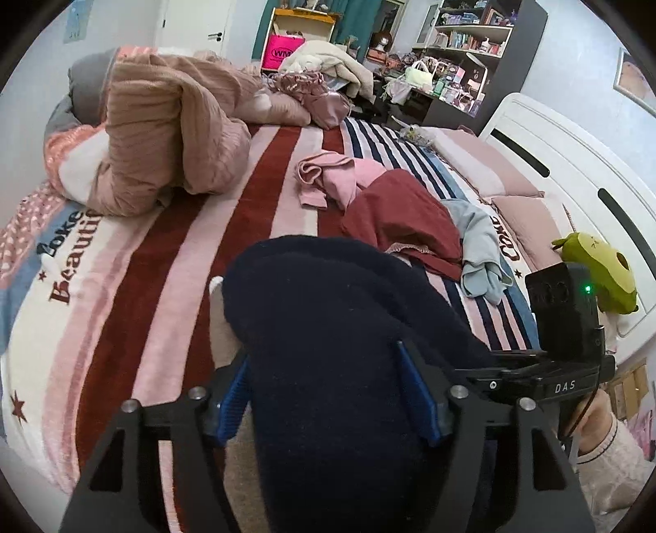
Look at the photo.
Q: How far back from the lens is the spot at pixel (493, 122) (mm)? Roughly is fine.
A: 1099
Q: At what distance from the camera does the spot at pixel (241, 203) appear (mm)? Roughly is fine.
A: 425
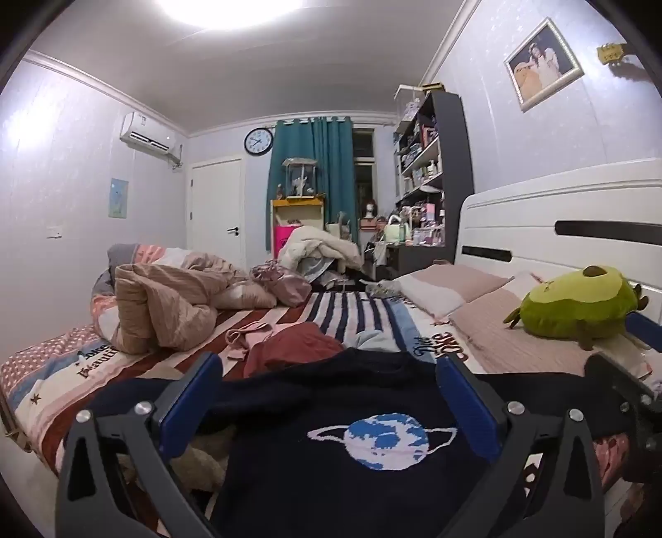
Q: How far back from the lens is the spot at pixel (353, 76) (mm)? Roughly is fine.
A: 2028
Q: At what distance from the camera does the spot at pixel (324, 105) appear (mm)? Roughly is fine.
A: 2692
